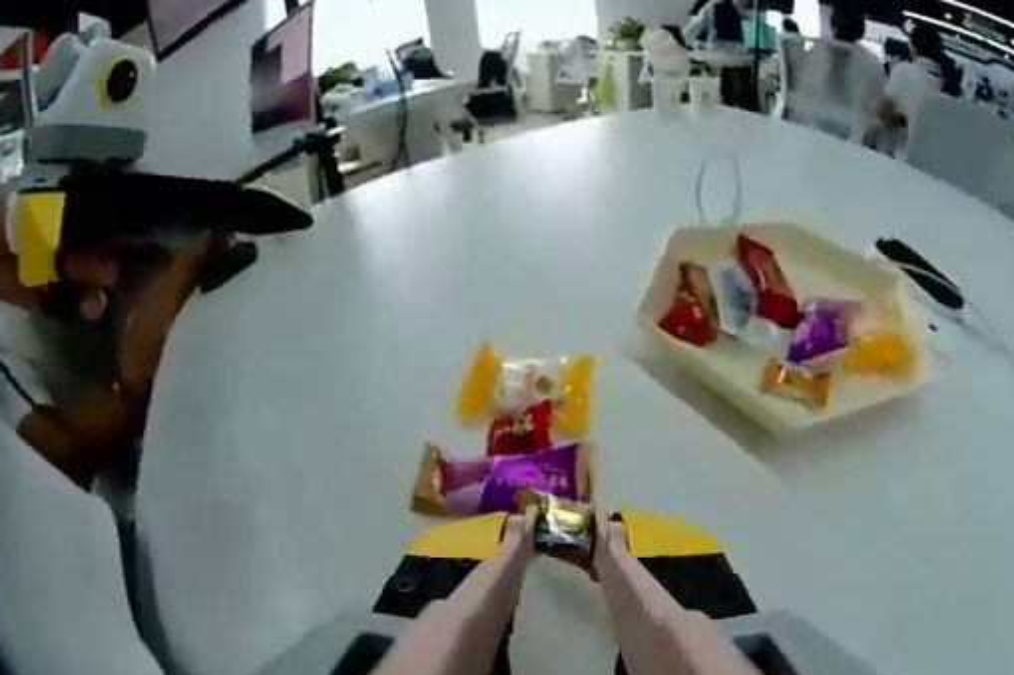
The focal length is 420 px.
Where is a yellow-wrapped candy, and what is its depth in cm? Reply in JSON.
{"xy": [499, 387], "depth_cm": 23.3}
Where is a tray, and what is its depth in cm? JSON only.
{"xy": [821, 267], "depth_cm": 30.6}
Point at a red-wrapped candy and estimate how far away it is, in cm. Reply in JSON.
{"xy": [777, 301], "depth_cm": 26.6}
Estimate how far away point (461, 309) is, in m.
0.32
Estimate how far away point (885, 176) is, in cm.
54.0
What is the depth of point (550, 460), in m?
0.19
